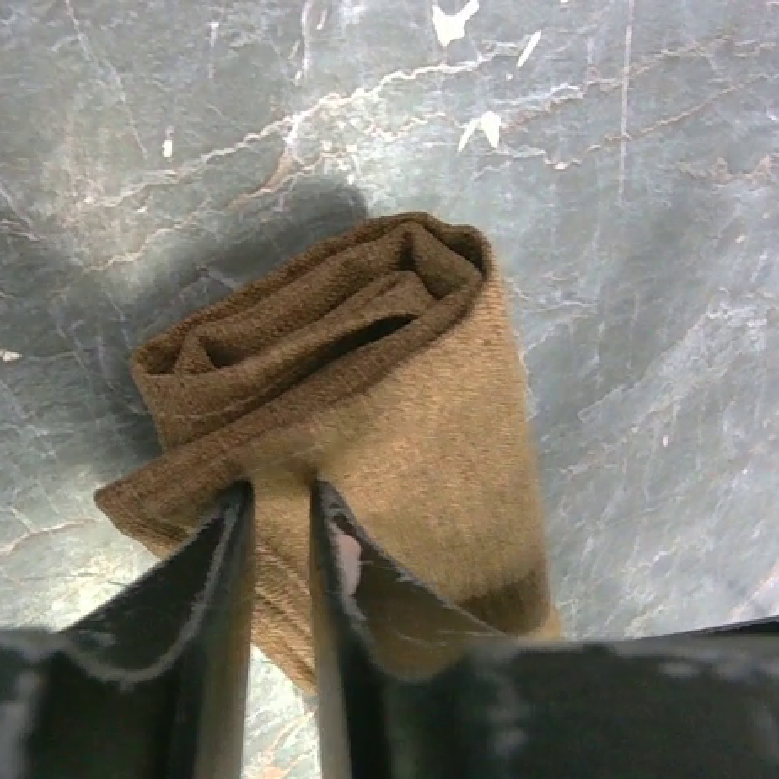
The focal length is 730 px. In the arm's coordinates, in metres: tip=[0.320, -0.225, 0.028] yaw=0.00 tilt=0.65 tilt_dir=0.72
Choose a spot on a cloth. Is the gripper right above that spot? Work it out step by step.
Cloth: at (338, 378)
Spot straight below the gripper: (278, 498)
Offset right in the image ≈ 0.009 m
Offset up in the image ≈ 0.027 m
Image right, in the arm's axes = (cos(yaw), sin(yaw)) = (cos(0.00), sin(0.00)) = (1.000, 0.000)
Image up, in the arm's axes = (-sin(yaw), cos(yaw)) = (0.000, 1.000)
Move = offset right * image right + offset up * image up = 0.009 * (1.000, 0.000) + 0.027 * (0.000, 1.000) = (0.009, 0.027) m
Goal = tip + move = (0.320, -0.225) + (0.009, 0.027) = (0.329, -0.198) m
Distance to move = sqrt(0.009^2 + 0.027^2) = 0.028 m
Lined up (within 0.02 m)? 0.028 >= 0.02, so no
